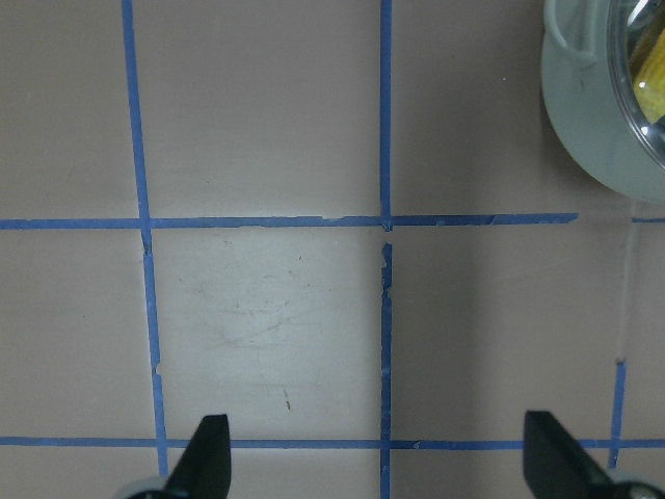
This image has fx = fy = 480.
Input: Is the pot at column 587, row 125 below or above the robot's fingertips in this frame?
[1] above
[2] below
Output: [1]
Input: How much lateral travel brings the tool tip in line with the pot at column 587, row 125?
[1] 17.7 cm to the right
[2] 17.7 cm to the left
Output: [1]
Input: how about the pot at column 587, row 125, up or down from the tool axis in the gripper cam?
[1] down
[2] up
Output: [2]
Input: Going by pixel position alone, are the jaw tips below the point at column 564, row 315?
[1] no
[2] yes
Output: [2]
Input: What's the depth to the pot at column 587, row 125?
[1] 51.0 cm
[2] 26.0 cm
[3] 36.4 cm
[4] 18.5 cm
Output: [3]
